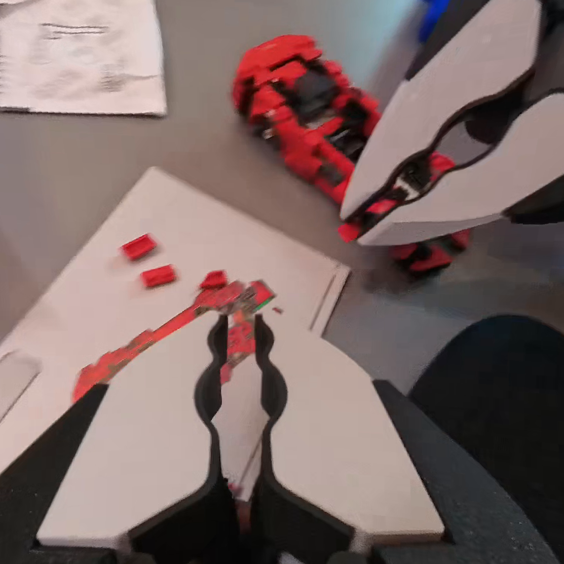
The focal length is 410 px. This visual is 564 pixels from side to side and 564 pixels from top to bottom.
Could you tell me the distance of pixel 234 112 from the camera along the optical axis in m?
0.284

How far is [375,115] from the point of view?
0.277 metres

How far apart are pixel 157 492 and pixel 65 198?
0.194 metres

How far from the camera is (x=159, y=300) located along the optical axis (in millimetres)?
197

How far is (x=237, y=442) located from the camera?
17.0cm

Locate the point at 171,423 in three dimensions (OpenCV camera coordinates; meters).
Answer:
(-0.023, 0.030, 0.079)

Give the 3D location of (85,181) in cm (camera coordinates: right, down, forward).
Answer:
(-10.9, -5.3, 22.3)

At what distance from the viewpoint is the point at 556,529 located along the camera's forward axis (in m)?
0.170

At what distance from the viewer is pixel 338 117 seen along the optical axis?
28.1 cm

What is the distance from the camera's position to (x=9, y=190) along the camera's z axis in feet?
0.680

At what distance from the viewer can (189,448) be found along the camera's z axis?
0.241 ft

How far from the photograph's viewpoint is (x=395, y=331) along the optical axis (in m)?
0.225

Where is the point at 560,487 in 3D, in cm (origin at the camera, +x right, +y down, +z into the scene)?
(12.0, 9.2, 18.1)
